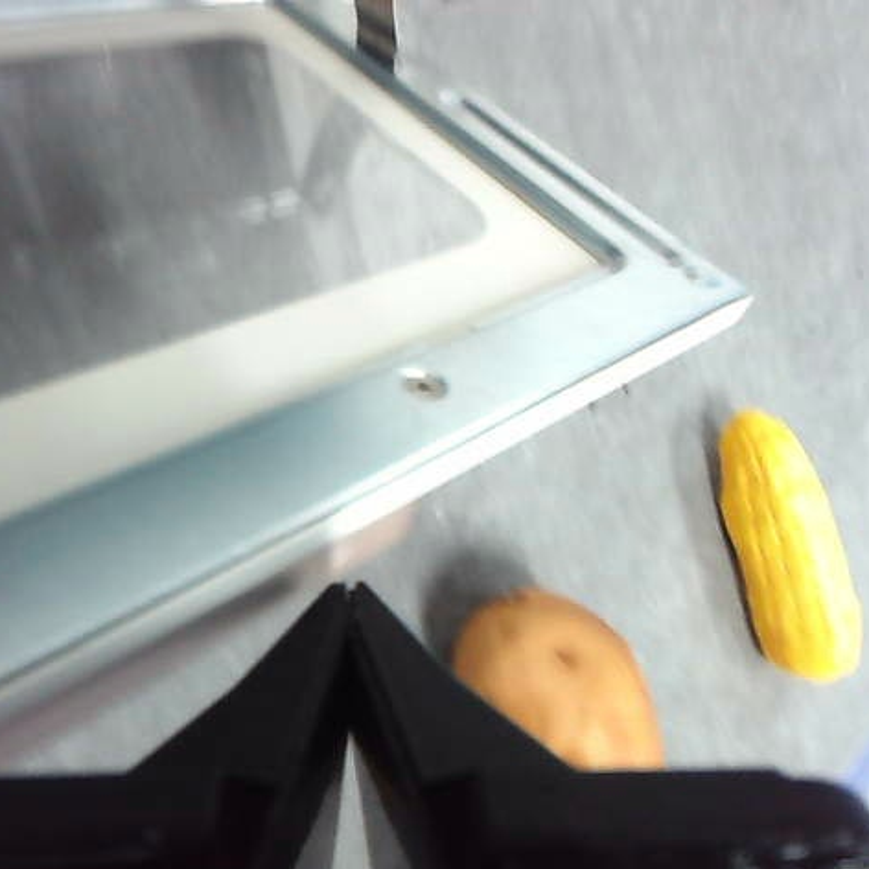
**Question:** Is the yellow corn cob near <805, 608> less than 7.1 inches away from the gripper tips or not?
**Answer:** no

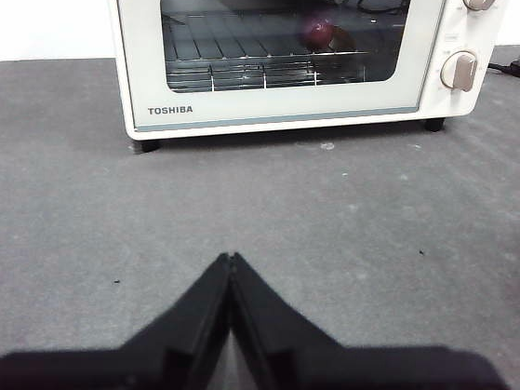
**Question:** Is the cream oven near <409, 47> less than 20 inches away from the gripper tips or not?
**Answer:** yes

